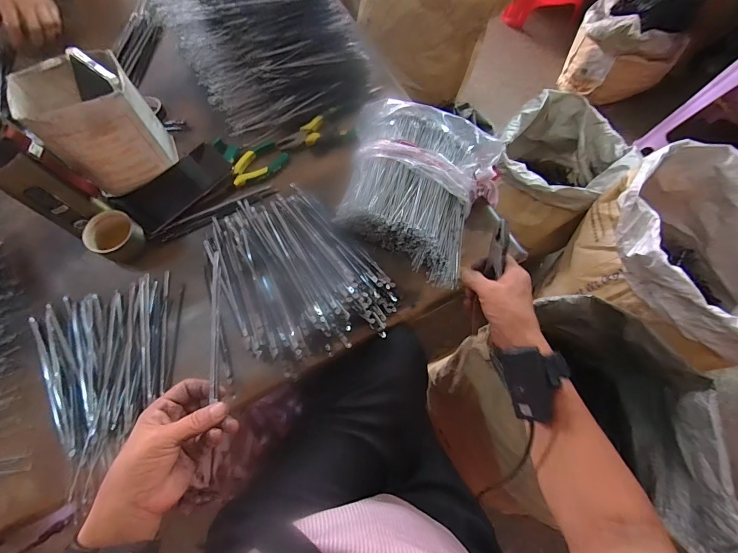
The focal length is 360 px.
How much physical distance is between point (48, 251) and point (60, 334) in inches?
5.72

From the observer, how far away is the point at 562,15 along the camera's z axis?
1.574 m

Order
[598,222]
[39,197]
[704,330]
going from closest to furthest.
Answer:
[39,197] < [704,330] < [598,222]

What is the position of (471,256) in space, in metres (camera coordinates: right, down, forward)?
(0.155, -0.031, 0.546)

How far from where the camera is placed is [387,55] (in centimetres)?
102.0

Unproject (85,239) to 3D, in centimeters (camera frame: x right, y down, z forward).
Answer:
(-38.2, -5.0, 48.5)

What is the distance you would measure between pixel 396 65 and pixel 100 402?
1.047 metres

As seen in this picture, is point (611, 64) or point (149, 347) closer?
point (149, 347)

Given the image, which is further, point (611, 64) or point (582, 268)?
point (611, 64)

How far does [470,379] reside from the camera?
0.642m

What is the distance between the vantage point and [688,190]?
29.52 inches

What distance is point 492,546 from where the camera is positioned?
0.438m

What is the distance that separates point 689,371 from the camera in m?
0.562

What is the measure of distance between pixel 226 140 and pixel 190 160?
6.7cm

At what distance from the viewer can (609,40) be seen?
128.6 cm

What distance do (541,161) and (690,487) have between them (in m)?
0.857

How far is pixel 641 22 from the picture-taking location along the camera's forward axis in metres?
1.194

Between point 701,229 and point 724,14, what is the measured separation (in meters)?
1.295

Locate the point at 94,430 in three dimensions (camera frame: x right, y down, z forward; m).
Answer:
(-0.312, 0.175, 0.410)

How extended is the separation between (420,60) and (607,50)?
0.819m

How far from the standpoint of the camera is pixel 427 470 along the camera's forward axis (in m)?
0.470

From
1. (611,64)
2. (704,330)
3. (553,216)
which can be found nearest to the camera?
(704,330)
